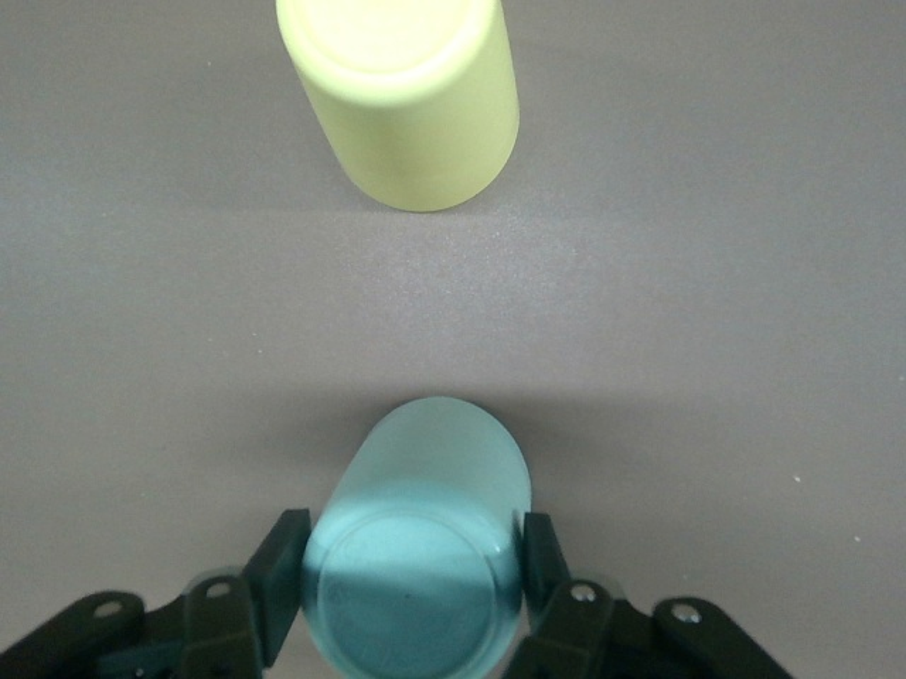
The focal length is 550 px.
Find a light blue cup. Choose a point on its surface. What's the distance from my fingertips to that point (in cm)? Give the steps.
Where the fingertips would meet: pixel (420, 541), depth ≈ 16.4 cm
Light blue cup: pixel (414, 587), depth ≈ 13.0 cm
Ahead = object depth − fingertip depth = 13.0 − 16.4 = -3.4 cm
Right of the fingertips ≈ 0.1 cm
Down from the fingertips ≈ -0.1 cm
Straight-line distance = √(ahead² + right² + down²) = √((-3.4)² + 0.1² + (-0.1)²) = 3.4 cm
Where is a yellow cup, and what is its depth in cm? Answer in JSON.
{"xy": [406, 78], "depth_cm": 13.4}
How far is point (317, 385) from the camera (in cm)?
22.0
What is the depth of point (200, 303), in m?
0.223
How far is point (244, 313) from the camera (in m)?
0.221
